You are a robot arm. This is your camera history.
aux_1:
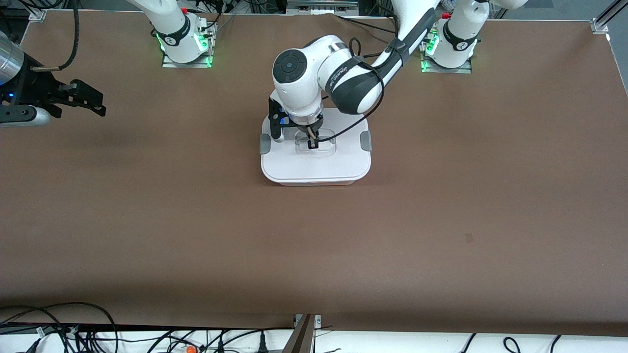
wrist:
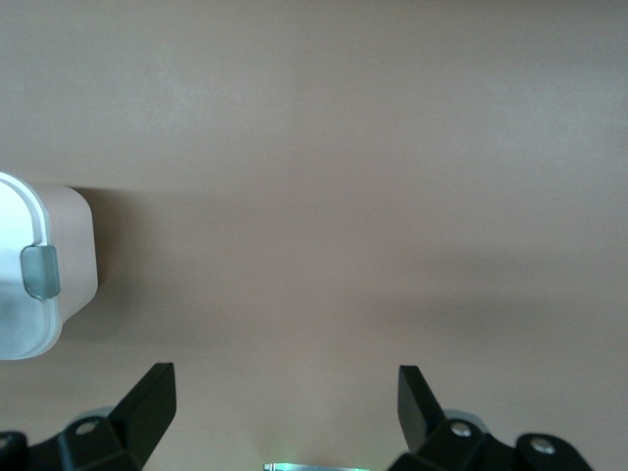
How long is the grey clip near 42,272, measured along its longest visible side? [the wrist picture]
66 millimetres
